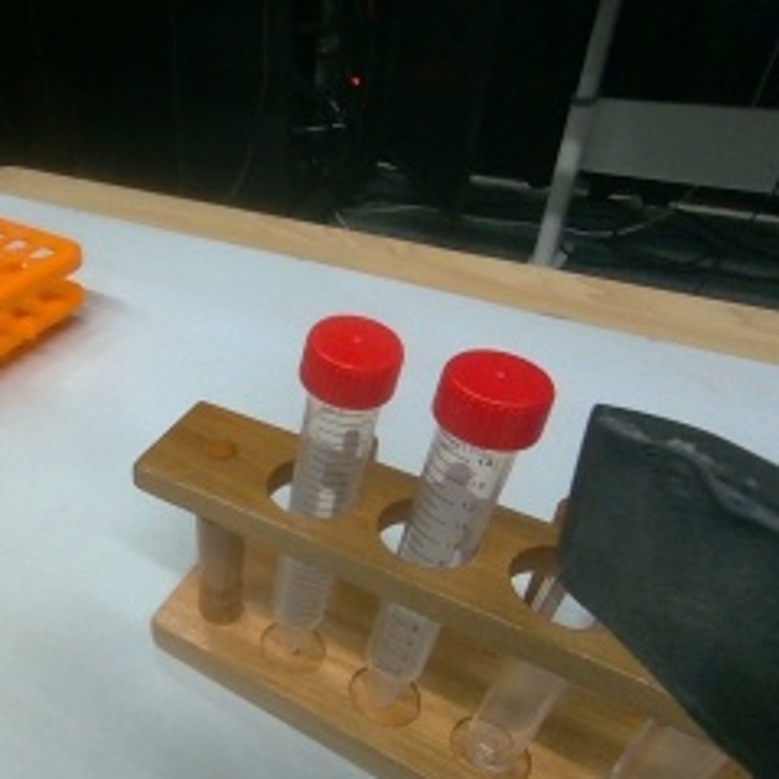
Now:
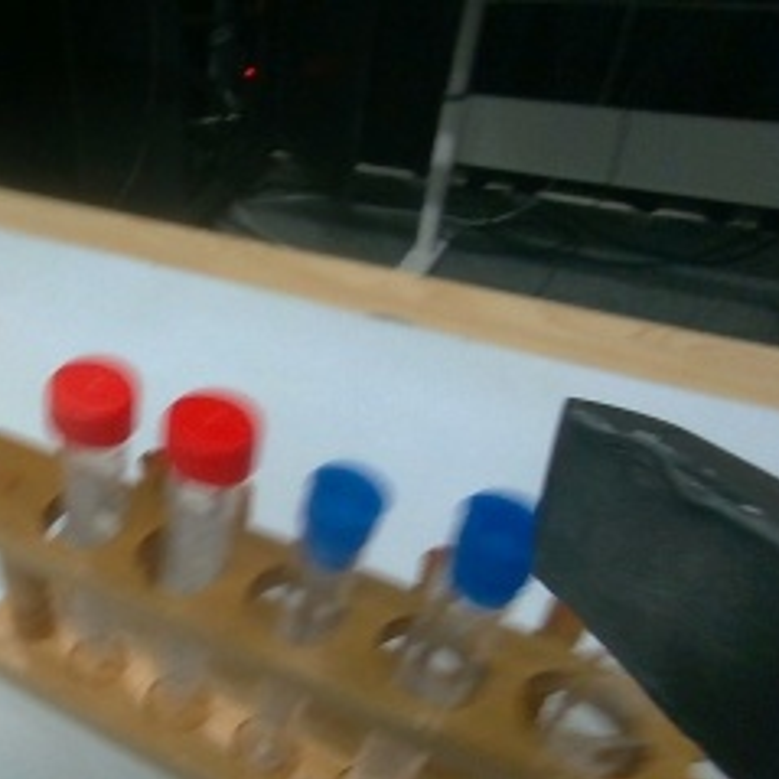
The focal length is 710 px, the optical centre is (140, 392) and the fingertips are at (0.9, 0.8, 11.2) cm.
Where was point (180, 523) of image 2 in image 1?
[436, 493]
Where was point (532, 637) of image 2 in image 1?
out of view
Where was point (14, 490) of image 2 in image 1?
[232, 458]
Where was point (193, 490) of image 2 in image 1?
[464, 456]
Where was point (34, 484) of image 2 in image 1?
[254, 452]
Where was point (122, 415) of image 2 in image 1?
[385, 376]
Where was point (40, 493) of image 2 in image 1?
[264, 461]
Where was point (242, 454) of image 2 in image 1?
[536, 416]
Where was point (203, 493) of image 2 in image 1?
[477, 459]
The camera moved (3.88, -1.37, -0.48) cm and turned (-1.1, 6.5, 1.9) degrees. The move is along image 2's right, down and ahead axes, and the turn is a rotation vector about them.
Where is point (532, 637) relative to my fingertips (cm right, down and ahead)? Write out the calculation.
Same point in image 1: out of view, so can't triangulate
Depth ≈ 15.3 cm
Right of the camera = (x - centre x) × depth / focal length = (532 - 140) × 15.3 / 710 = 8.4 cm
Down from the camera = (y - centre y) × depth / focal length = (637 - 392) × 15.3 / 710 = 5.3 cm
From the fingertips = (right, down, depth) - fingertips = (8.4, 5.3, 15.3) - (0.9, 0.8, 11.2) = (7.5, 4.5, 4.1) cm
Between the fingers? no
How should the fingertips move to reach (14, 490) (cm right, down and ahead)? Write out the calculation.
Same point in image 1: (232, 458)
Lens distortion: small
With the camera's turn undone = (232, 458) rotated by (1.1, -6.5, -1.9) degrees = (153, 442)
Disparity in x = 153 - 14 = 139 px
Pixels from centre = 153 - 140 = 13 px
Depth = (focal length × move right - pixels from centre × move ahead) / disparity = (710 × 3.88 - 13 × (-0.48)) / 139 = (2754.8 - (-6.24)) / 139 = 2761.04 / 139 = 19.9 cm
Right of the camera = (x - centre x) × depth / focal length = (14 - 140) × 19.9 / 710 = -3.5 cm
Down from the camera = (y - centre y) × depth / focal length = (490 - 392) × 19.9 / 710 = 2.7 cm
From the fingertips = (right, down, depth) - fingertips = (-3.5, 2.7, 19.9) - (0.9, 0.8, 11.2) = (-4.4, 1.9, 8.7) cm
Between the fingers? no
